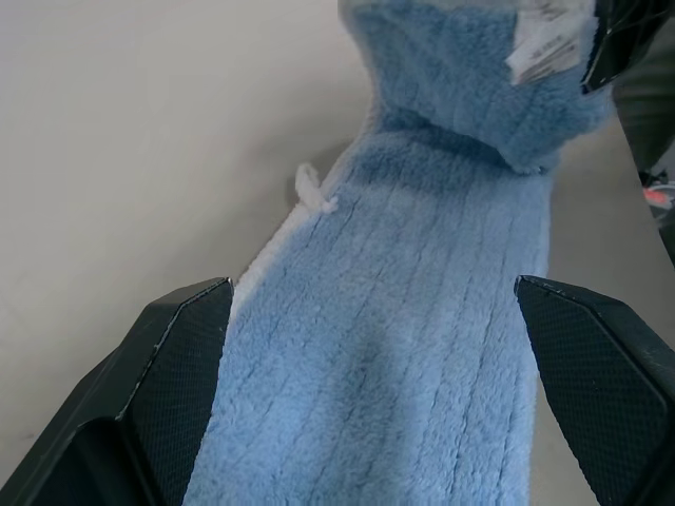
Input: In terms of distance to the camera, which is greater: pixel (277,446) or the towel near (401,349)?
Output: The towel near (401,349).
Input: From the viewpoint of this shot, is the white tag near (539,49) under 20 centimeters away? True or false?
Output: True.
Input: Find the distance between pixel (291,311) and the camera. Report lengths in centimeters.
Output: Roughly 14 centimeters.
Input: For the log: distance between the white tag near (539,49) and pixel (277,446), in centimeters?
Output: Roughly 15 centimeters.
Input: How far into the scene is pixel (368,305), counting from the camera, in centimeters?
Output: Roughly 15 centimeters.
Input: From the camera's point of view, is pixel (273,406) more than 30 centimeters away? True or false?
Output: False.
